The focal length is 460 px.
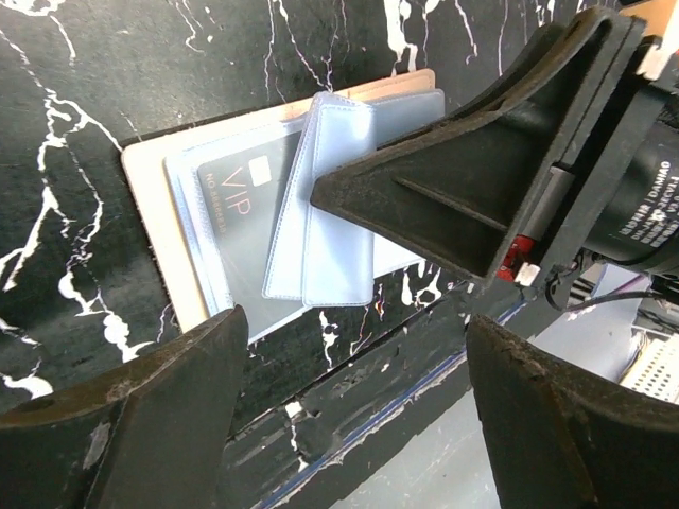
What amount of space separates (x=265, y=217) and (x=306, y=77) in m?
0.063

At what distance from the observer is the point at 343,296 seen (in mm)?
229

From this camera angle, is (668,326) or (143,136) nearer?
(143,136)

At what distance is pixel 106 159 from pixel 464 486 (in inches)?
19.37

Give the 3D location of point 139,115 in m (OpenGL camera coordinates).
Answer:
(-0.069, 0.048, -0.162)

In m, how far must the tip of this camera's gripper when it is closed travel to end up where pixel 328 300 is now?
0.081

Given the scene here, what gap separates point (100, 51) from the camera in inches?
5.85

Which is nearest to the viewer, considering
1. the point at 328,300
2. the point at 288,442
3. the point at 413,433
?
the point at 328,300

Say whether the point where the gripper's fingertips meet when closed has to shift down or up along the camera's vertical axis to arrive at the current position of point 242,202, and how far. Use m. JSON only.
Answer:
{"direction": "up", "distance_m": 0.041}

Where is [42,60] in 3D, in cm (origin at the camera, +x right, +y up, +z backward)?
(-8.9, 5.8, -14.0)

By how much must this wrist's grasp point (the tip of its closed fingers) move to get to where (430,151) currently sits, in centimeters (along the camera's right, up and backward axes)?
(3.0, 5.9, -2.4)

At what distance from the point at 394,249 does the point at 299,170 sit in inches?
3.22

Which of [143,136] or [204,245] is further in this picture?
[204,245]

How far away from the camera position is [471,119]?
16.4cm

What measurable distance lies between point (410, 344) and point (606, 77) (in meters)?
0.223

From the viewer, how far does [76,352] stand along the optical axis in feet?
0.581

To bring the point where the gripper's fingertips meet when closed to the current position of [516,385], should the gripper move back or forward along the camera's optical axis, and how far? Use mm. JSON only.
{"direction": "back", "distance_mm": 54}

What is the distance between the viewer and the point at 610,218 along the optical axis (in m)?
0.168

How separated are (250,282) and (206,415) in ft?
0.344

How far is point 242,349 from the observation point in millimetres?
142

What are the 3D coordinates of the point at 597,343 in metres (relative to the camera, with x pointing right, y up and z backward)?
(0.372, -0.128, -0.639)

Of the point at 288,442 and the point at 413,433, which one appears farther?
the point at 413,433

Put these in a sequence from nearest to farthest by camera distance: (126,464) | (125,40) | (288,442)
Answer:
(126,464) < (125,40) < (288,442)

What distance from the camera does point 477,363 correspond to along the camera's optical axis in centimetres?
12.5

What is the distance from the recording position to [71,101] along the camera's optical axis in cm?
14.8

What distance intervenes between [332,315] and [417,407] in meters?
0.147

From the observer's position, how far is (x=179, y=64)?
0.165 meters
